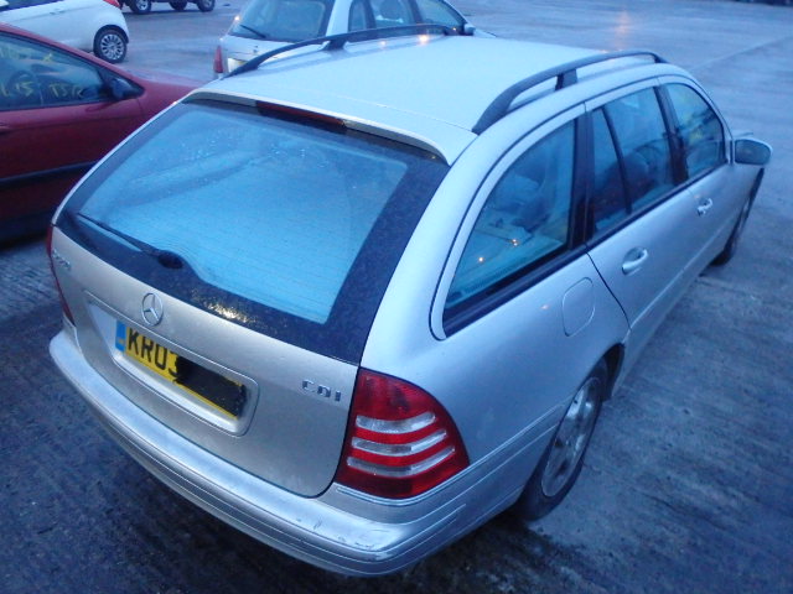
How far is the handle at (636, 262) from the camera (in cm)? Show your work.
Edge pixels: (645, 248), (623, 273)
Physical size ≈ 11.3 cm
Size in pixels = √((645 − 623)² + (273 − 248)²) = 33 px
Focal length ≈ 640 px
Distance from the camera = focal length × physical size ÷ size in pixels = 640 × 11.3 ÷ 33 = 219.2 cm
